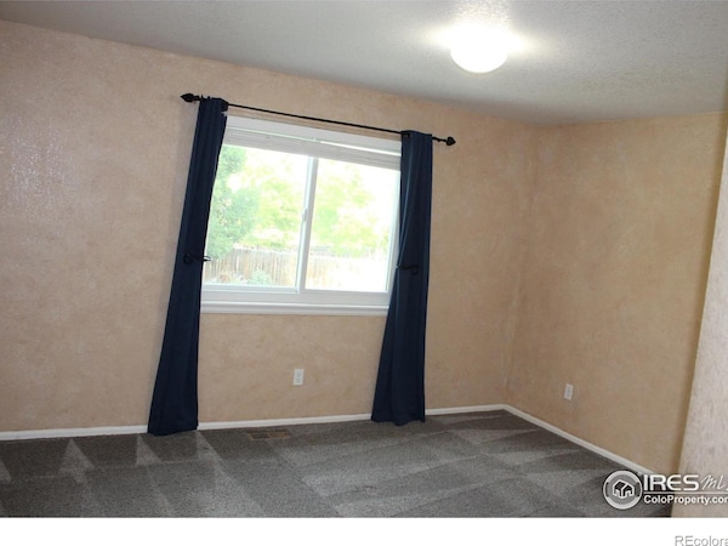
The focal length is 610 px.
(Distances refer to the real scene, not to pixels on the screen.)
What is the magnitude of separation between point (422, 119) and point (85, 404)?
297cm

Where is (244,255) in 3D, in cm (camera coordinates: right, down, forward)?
(-81, -12, 413)

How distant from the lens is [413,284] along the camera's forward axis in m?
4.52

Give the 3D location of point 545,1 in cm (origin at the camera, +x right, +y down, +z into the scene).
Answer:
(69, -103, 233)

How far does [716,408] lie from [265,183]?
10.2 feet

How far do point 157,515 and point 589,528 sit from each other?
2400 mm

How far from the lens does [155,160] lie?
3730 mm

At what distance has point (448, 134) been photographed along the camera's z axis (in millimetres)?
4621

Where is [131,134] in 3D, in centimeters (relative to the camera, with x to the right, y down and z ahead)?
(-139, -83, 365)

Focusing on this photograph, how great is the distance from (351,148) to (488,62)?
1584mm

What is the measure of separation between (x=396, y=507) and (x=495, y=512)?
526mm

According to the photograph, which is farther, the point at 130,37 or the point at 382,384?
the point at 382,384

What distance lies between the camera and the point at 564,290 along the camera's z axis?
4699 millimetres

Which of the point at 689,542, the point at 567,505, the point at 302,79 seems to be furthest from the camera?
the point at 302,79

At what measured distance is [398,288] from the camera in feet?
14.6

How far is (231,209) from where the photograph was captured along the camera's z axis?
4039 millimetres

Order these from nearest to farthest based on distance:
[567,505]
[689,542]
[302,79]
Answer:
[689,542], [567,505], [302,79]

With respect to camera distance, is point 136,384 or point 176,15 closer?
point 176,15

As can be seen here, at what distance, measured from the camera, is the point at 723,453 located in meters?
1.59

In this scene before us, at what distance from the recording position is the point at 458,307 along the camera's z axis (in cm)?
487

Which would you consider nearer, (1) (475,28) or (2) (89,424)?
(1) (475,28)

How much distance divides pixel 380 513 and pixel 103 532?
2399mm

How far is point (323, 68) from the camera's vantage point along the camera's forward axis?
3746mm
